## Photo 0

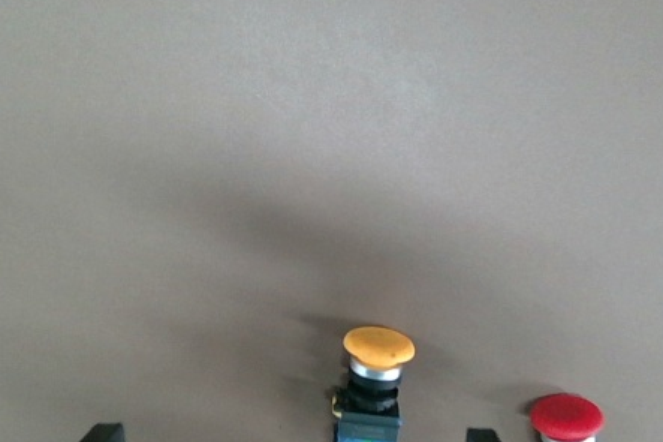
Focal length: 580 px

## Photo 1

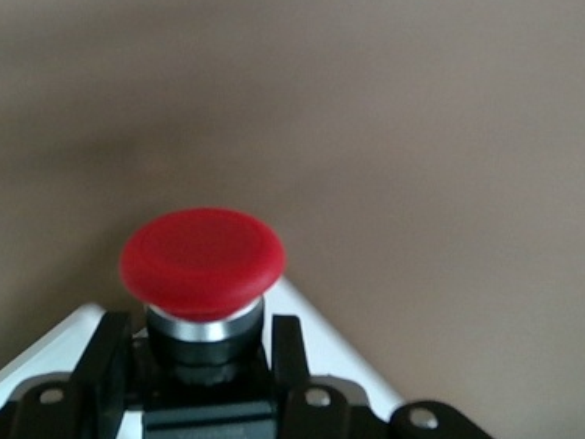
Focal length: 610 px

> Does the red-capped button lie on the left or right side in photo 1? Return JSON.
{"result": "left"}
